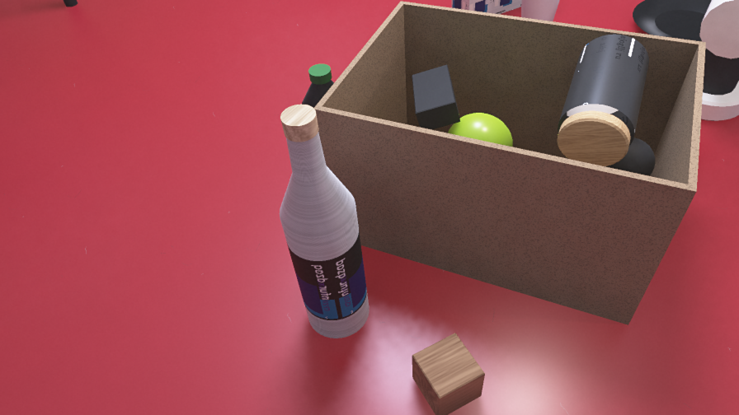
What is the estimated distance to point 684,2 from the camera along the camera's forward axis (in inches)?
43.82

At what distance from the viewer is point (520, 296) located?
0.675m

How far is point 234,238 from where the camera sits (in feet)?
2.541

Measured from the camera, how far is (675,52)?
65.1 centimetres

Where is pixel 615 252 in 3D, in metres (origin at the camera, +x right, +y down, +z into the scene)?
(0.254, 0.046, 0.567)

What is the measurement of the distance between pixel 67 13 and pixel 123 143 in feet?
1.922

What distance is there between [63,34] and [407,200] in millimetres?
1011

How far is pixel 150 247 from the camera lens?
774 mm

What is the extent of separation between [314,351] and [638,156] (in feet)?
1.407

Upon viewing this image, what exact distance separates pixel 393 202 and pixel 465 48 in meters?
0.261

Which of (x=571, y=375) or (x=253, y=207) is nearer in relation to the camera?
(x=571, y=375)

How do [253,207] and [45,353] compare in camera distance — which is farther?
[253,207]

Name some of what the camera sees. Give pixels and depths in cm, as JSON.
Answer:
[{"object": "jar", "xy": [604, 100], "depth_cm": 55.9}, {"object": "block", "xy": [435, 98], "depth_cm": 67.3}, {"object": "bottle", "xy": [322, 232], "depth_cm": 51.7}]

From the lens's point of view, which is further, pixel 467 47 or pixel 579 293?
pixel 467 47

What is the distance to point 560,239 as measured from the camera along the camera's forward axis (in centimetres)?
58.6

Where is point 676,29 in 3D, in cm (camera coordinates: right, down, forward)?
(59.2, -34.4, 105.8)

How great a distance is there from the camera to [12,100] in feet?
3.487

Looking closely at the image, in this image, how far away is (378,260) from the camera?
2.392 feet
